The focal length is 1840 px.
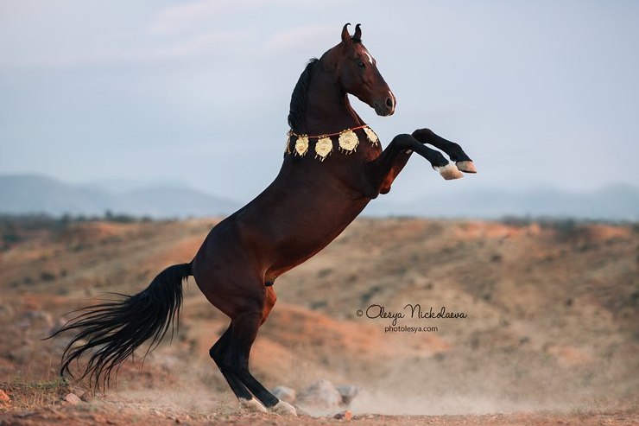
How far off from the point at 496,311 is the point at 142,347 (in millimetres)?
12932

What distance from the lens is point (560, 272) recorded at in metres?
49.3

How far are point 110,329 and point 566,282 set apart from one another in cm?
3147

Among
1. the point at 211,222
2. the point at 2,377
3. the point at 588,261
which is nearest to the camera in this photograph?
the point at 2,377

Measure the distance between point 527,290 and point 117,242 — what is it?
2500cm

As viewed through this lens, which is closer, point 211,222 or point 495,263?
point 495,263

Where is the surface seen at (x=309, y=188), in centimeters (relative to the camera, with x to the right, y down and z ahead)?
(-9, -21, 1622)

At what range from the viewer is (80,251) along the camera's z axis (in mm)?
68125

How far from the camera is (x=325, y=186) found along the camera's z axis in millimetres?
16187

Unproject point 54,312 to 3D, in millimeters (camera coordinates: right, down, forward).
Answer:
(-6052, 2271, 42156)

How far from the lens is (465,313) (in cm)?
4319

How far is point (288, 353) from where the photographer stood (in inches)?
1379

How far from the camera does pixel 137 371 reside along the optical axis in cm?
2569

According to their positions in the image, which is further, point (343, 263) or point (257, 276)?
point (343, 263)

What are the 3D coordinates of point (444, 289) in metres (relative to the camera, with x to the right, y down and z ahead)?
(3.20, 1.97, 47.28)

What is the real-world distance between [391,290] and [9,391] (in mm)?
28318

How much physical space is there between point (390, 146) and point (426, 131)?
0.74m

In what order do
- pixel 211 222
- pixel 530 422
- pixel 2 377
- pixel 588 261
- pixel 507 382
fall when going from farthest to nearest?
pixel 211 222 > pixel 588 261 > pixel 507 382 > pixel 2 377 > pixel 530 422

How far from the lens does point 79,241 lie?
237 feet

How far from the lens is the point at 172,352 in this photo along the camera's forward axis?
34219mm

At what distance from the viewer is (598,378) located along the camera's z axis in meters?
31.5

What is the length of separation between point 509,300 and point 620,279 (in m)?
3.10

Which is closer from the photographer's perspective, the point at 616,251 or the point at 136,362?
the point at 136,362
